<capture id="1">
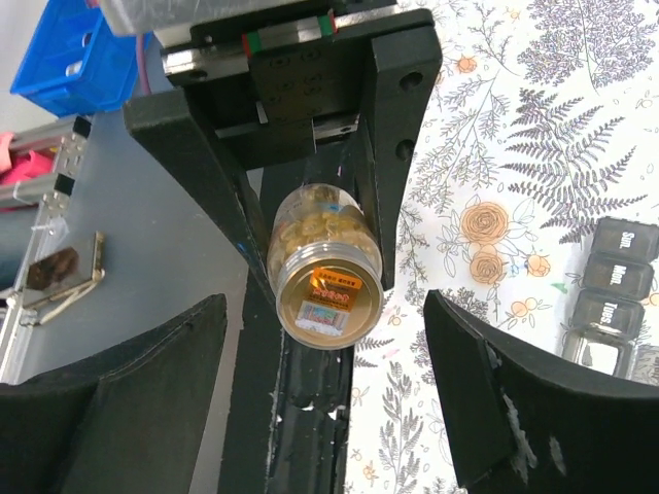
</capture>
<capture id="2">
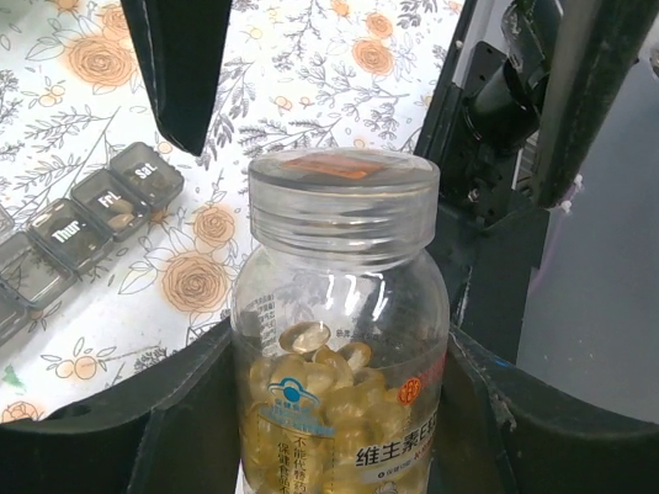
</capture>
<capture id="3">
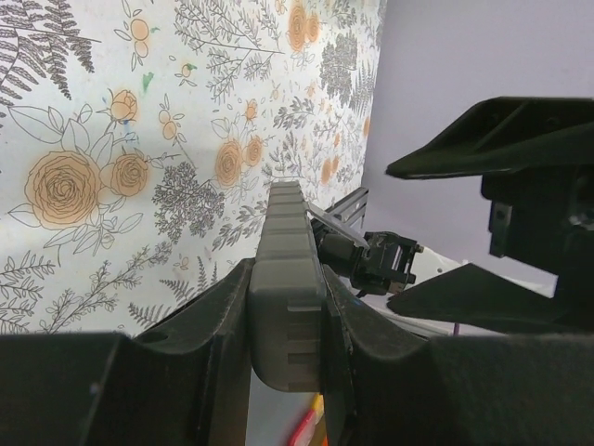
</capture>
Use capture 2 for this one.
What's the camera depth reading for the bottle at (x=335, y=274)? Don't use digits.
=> Nine centimetres
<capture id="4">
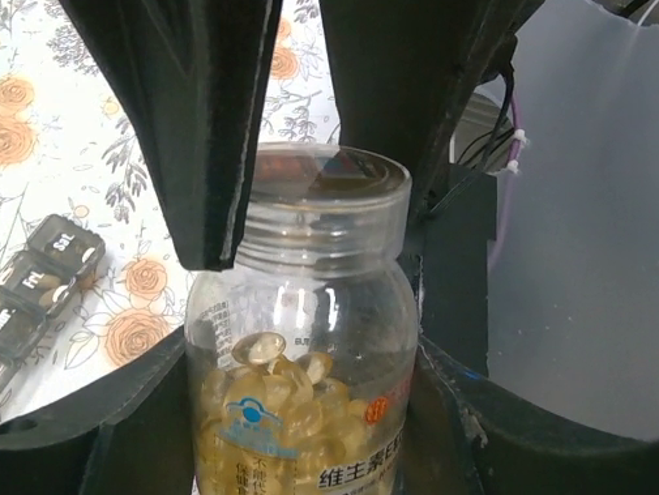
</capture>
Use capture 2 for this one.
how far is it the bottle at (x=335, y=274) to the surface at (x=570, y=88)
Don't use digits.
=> Five centimetres
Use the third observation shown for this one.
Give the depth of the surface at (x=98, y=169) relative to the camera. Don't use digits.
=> Twenty centimetres
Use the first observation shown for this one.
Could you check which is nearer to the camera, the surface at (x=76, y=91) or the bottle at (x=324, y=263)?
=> The bottle at (x=324, y=263)
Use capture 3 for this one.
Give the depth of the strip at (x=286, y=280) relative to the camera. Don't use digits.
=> Eleven centimetres
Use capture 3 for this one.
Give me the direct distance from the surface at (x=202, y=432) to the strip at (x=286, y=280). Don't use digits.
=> Five centimetres
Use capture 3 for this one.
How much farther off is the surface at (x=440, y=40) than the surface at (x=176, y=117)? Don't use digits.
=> Forty-two centimetres
